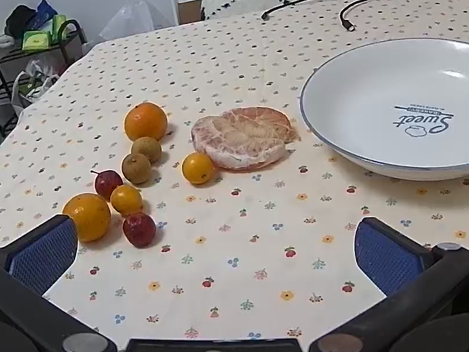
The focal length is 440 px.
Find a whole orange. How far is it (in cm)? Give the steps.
Location: (144, 120)
Edges: (124, 121), (167, 120)
Span in the image = √((167 − 124)² + (121 − 120)²) = 43 px
True span ≈ 4.3 cm
Distance = focal length × true span / span in the image = 440 × 4.3 / 43 = 44.0 cm
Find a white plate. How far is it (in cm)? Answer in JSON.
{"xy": [409, 107], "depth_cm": 36.5}
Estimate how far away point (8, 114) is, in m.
2.319
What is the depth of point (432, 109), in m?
0.353
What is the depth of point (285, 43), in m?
0.566
